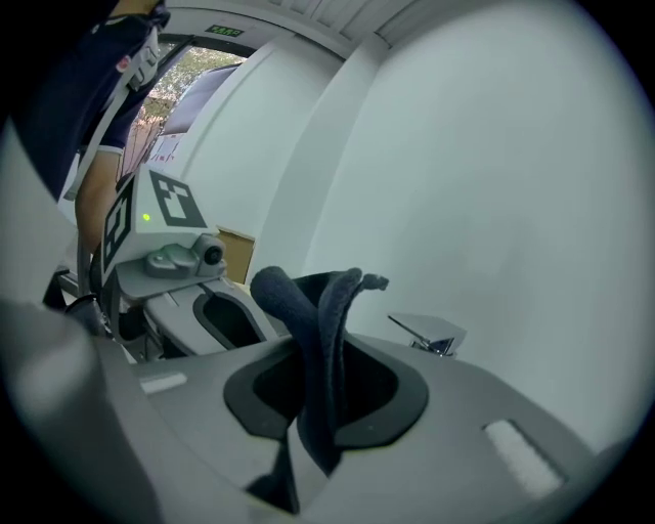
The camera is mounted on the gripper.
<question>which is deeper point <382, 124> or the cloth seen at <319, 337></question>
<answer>point <382, 124></answer>
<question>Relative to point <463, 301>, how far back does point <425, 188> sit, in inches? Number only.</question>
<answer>3.6</answer>
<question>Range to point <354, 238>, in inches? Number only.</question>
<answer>15.4</answer>
